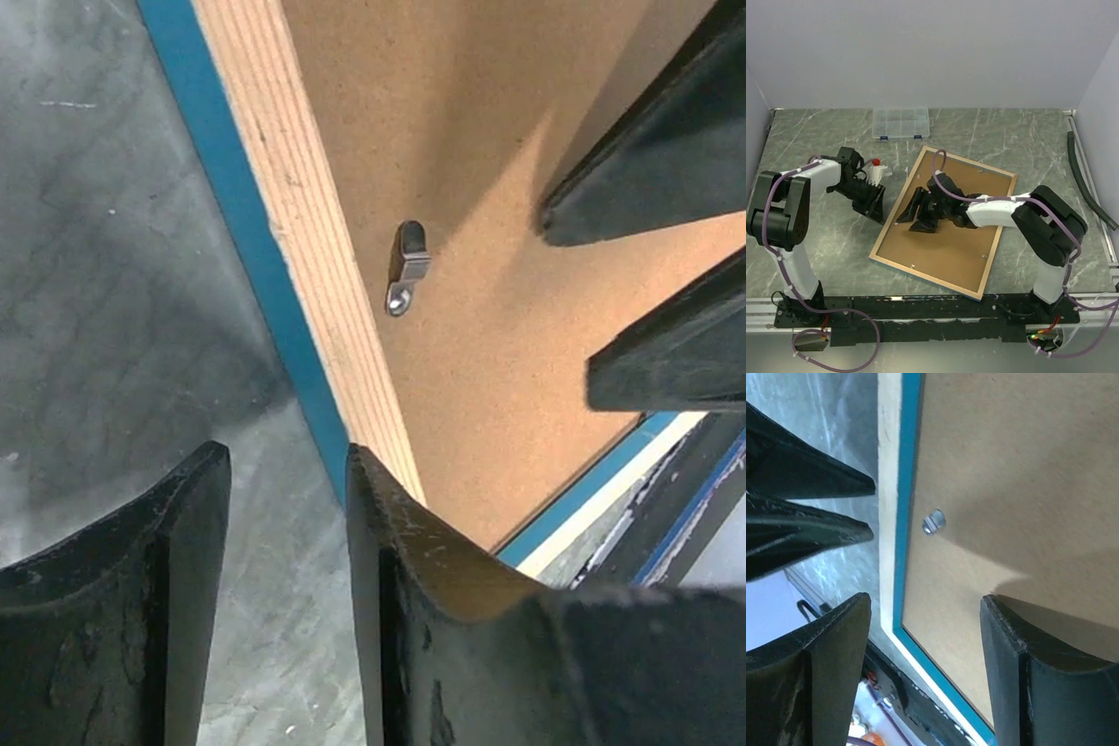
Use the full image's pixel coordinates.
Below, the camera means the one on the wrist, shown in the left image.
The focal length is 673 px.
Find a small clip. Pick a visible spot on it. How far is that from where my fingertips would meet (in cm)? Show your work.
Where the fingertips would meet: pixel (284, 456), depth ≈ 14.9 cm
Small clip: pixel (407, 268), depth ≈ 14.9 cm
Ahead = object depth - fingertip depth = 14.9 - 14.9 = 0.0 cm
Right of the fingertips ≈ 2.7 cm
Down from the fingertips ≈ -4.2 cm
Distance = √(ahead² + right² + down²) = √(0.0² + 2.7² + (-4.2)²) = 5.0 cm
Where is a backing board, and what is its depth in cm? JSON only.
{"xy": [493, 123], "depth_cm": 15.2}
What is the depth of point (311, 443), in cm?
17.4
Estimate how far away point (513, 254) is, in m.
0.174
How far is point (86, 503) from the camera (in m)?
0.142
